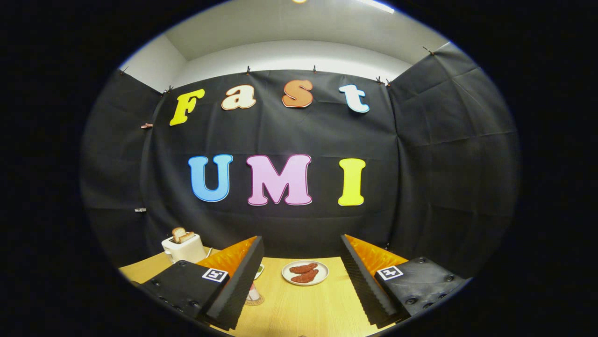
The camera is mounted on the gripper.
Let me check the distance from the point at column 398, row 234 to the white plate @ column 305, row 272. 67.9 centimeters
farther from camera: the point at column 399, row 245 than the white plate @ column 305, row 272? Reply YES or NO. YES
Let me know the depth of the point at column 324, row 134. 84.8 centimeters
Give me the depth of the point at column 362, row 239. 82.3 centimeters
Depth of the point at column 315, row 252 from the viewer? 79.6 centimeters
Find the distance between the point at column 351, row 222 and the camera. 82.3 centimeters
The point at column 398, row 234 closer than 40 centimeters to the lens? Reply YES or NO. NO
